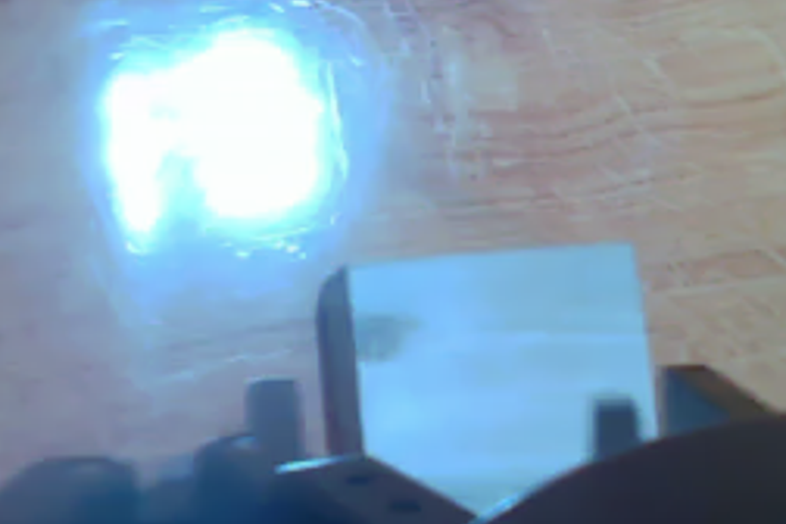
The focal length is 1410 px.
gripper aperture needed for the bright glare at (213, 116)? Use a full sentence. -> The bright glare at (213, 116) is roughly 4.7 centimeters across.
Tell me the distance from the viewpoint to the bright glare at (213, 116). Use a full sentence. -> The estimated depth of the bright glare at (213, 116) from the camera is 29.6 centimeters.
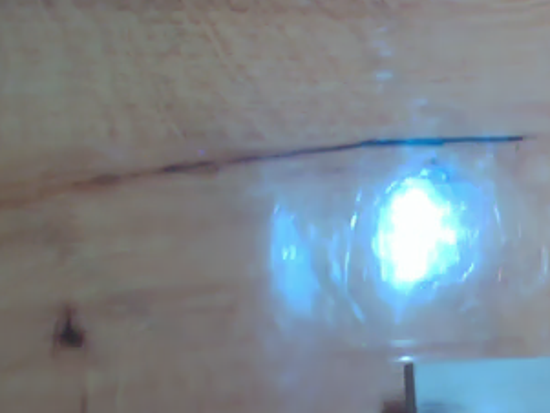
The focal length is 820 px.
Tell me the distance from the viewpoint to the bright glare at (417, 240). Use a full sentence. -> The estimated depth of the bright glare at (417, 240) from the camera is 32.9 centimeters.
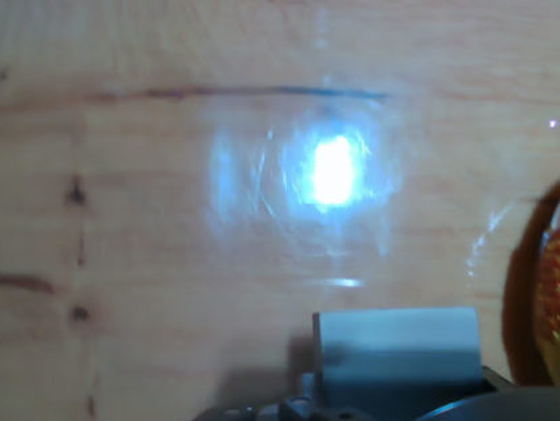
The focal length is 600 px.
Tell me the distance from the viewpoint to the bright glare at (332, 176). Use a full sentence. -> The estimated depth of the bright glare at (332, 176) from the camera is 36.7 centimeters.
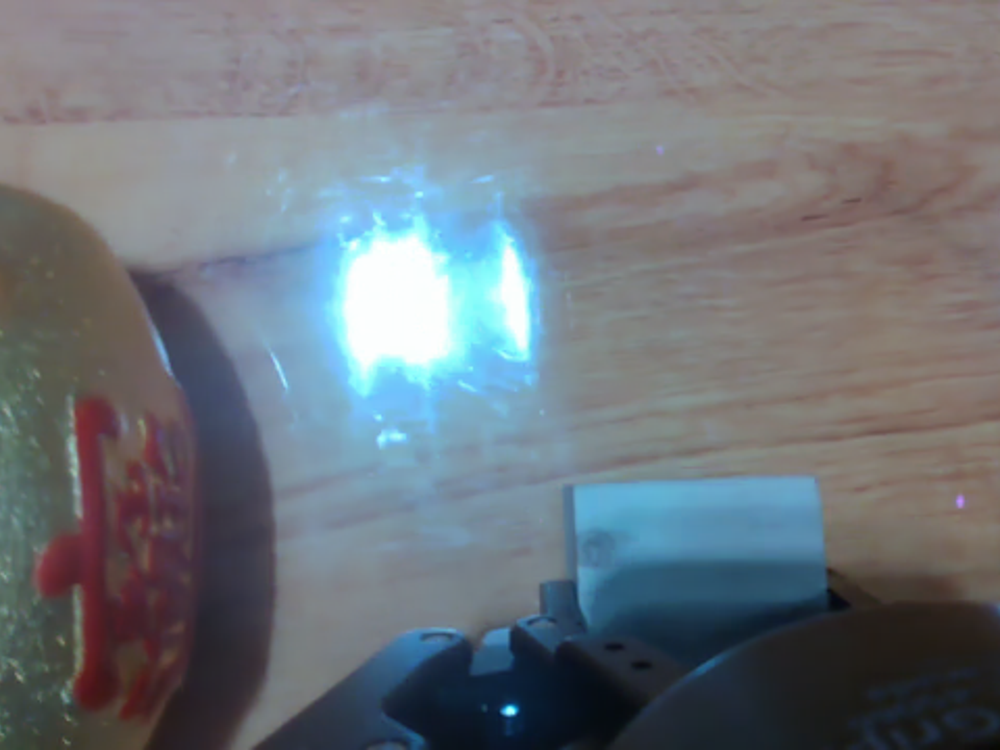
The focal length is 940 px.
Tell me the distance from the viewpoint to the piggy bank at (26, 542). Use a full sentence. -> The estimated depth of the piggy bank at (26, 542) from the camera is 16.2 centimeters.
